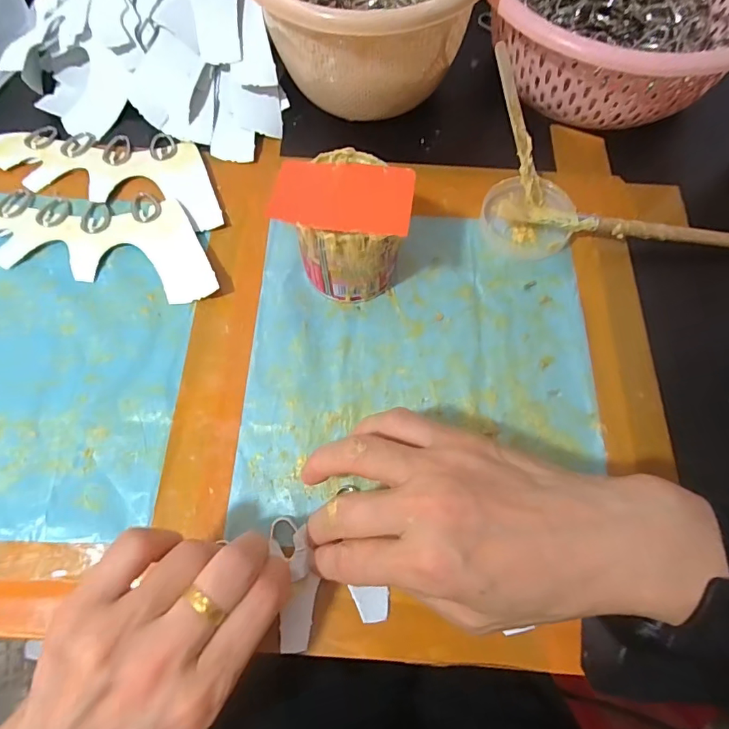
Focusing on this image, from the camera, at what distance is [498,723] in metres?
0.362

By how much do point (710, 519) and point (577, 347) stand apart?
5.41 inches

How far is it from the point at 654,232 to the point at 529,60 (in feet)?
0.521

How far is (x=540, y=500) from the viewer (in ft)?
0.663

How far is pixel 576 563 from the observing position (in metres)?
0.190

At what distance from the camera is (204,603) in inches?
7.43

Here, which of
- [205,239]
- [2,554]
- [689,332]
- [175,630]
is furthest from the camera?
[689,332]

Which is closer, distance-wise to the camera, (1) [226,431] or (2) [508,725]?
(1) [226,431]

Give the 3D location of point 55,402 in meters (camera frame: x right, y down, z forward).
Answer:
(-0.195, 0.024, 0.292)

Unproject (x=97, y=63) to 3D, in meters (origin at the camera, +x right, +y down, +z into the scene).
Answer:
(-0.219, -0.248, 0.381)

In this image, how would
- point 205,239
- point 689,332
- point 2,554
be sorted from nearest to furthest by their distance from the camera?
point 2,554, point 205,239, point 689,332

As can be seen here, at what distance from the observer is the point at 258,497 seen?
27.1cm

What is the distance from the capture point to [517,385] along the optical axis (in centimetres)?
29.8

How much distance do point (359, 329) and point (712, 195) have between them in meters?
0.359

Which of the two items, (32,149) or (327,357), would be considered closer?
(327,357)

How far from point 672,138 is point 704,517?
0.378m

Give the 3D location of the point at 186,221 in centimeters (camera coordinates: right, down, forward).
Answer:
(-13.0, -10.5, 33.9)

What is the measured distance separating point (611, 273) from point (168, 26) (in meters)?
0.391

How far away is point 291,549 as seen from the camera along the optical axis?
0.259 meters

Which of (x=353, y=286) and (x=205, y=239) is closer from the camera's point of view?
(x=353, y=286)

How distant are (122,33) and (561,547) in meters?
0.474

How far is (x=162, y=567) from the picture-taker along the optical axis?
202mm

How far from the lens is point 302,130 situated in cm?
39.8
